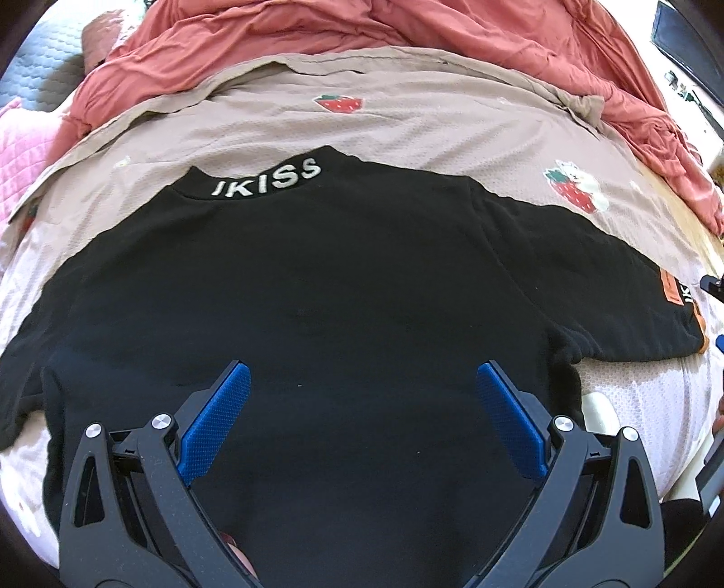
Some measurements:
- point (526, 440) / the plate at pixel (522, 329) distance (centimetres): not found
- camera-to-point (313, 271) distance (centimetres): 17.0
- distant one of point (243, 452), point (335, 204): point (335, 204)
